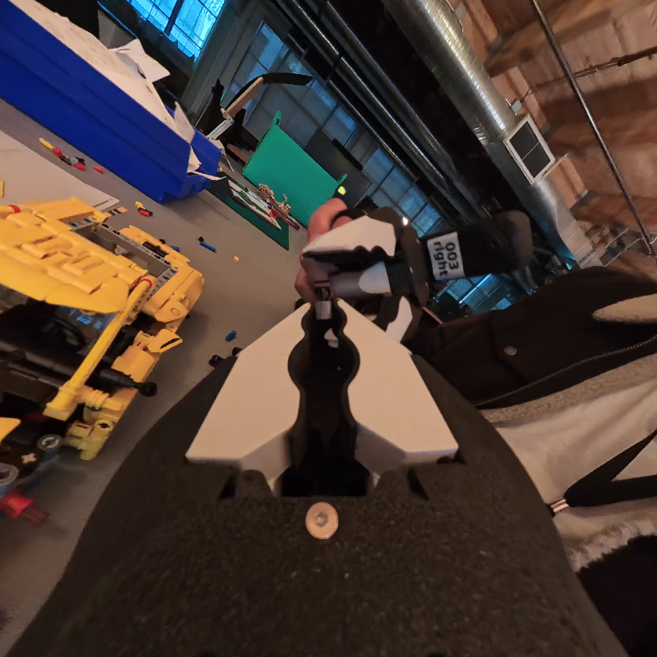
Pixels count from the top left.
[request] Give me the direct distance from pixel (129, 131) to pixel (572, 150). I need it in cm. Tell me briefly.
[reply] It comes to 471.1 cm.
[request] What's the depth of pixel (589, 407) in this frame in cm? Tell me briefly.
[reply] The depth is 25.7 cm.
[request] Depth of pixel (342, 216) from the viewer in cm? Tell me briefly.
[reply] About 22.7 cm from the camera.
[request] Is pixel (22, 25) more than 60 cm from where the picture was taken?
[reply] Nope
